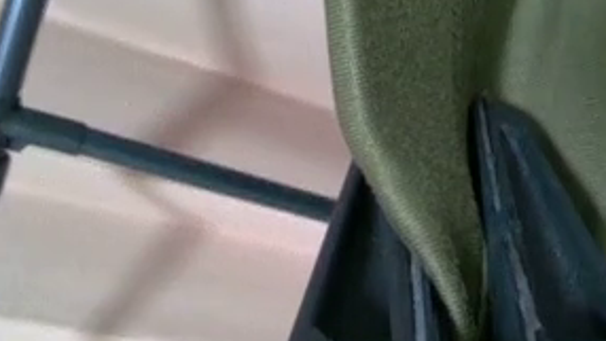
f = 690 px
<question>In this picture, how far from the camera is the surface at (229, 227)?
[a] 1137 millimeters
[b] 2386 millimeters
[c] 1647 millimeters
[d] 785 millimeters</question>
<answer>[d]</answer>
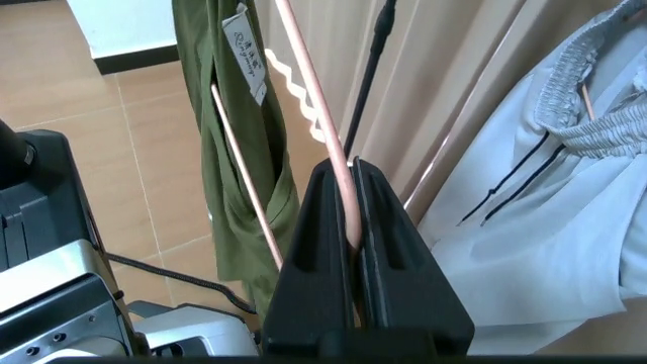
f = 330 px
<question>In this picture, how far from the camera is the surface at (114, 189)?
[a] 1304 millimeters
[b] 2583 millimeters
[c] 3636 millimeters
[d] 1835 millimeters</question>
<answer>[a]</answer>
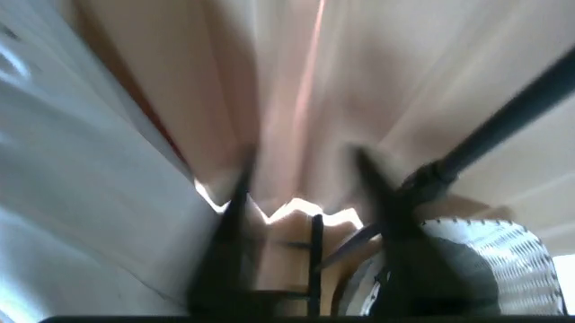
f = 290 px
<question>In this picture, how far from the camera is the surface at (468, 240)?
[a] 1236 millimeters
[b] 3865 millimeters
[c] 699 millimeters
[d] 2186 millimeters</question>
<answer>[c]</answer>
